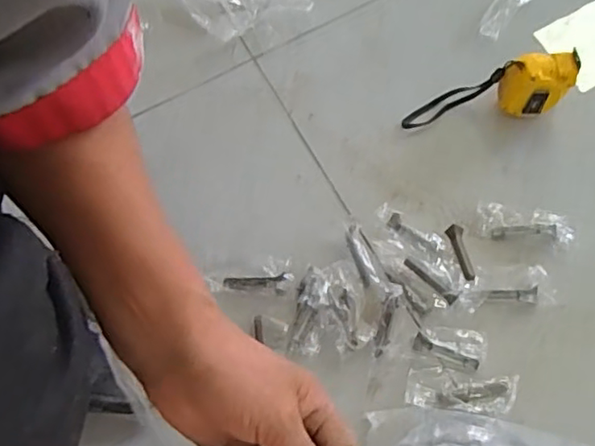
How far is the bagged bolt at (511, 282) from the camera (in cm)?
54.3
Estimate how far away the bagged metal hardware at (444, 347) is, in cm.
52.7
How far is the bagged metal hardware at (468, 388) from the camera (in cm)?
51.3
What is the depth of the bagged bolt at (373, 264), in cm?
54.8
